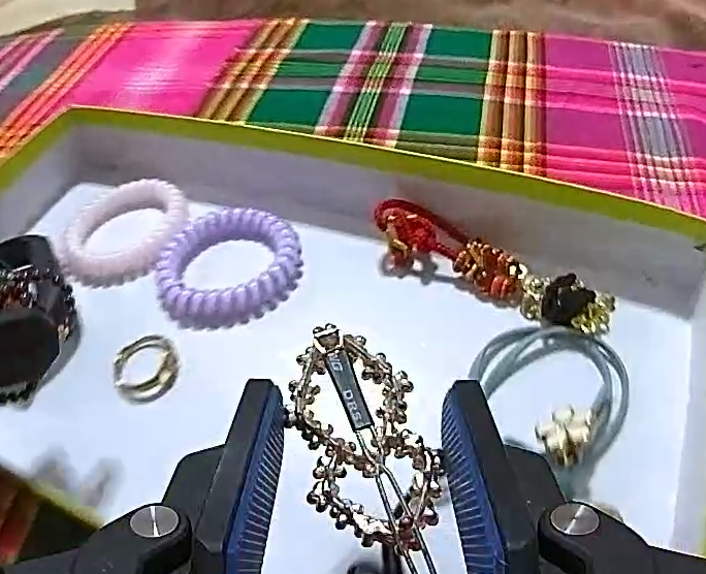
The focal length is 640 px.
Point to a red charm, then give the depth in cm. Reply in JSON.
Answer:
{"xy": [466, 256], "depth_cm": 21.6}

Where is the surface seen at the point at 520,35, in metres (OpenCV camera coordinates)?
(0.100, -0.148, 0.347)

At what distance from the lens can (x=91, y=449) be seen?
7.31 inches

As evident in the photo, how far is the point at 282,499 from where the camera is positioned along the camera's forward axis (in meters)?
0.17

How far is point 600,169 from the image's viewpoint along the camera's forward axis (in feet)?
0.86

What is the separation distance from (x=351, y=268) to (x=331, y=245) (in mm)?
14

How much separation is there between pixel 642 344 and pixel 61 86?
1.141 ft

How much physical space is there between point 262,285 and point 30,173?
0.13 m

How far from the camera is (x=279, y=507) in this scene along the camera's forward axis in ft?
0.56

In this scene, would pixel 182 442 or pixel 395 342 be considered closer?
pixel 182 442

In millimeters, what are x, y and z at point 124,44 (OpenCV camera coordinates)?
(-152, -158, 380)

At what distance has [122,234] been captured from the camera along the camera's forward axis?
0.25 m

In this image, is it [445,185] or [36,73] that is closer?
[445,185]

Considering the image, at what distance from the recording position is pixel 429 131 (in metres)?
0.29

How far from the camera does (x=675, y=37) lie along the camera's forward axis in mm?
441

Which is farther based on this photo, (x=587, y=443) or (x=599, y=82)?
(x=599, y=82)

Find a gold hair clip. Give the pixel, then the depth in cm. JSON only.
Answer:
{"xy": [362, 437], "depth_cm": 12.4}

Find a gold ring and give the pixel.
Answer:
[146, 367]

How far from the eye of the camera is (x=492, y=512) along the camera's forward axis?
3.32 inches

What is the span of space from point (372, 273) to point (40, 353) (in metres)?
0.12
